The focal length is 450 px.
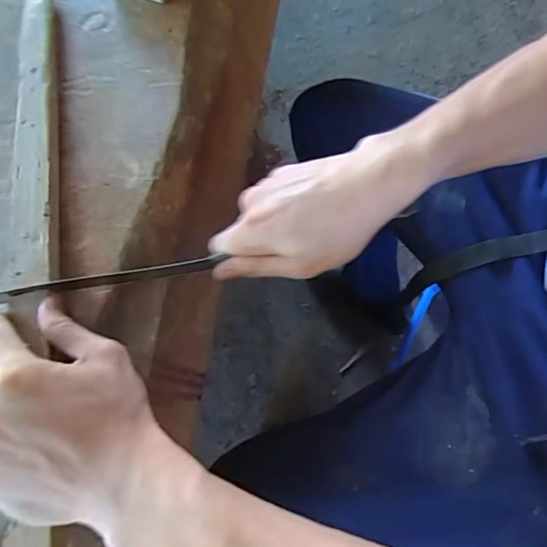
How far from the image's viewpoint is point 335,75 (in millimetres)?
1213

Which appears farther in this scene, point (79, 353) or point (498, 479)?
point (498, 479)

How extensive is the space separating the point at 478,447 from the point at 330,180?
273mm

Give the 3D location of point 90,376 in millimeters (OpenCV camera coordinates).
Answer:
(-103, 58, 275)

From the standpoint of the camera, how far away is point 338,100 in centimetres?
59.3

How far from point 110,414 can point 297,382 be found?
2.424 feet

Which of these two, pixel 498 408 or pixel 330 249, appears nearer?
pixel 330 249

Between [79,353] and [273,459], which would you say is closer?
[79,353]

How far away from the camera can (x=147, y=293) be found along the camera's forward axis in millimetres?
354

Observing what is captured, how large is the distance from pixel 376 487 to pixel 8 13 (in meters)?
0.55

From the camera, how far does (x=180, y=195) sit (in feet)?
1.26

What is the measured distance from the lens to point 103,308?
1.109ft

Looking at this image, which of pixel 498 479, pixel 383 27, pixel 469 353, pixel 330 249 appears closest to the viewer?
pixel 330 249

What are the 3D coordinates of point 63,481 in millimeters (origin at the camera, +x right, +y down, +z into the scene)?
(-109, 110, 260)

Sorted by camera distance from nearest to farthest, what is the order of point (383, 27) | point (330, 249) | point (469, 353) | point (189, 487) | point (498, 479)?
1. point (189, 487)
2. point (330, 249)
3. point (498, 479)
4. point (469, 353)
5. point (383, 27)

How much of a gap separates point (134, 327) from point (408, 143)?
0.782ft

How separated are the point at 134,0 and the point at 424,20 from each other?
108.7cm

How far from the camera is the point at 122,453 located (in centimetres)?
26.0

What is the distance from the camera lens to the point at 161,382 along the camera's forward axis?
1.257 feet

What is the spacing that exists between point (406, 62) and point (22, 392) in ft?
4.07

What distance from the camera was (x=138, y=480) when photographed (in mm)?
254

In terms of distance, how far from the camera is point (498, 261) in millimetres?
427

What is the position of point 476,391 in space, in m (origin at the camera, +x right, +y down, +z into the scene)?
(0.192, 0.111, 0.406)
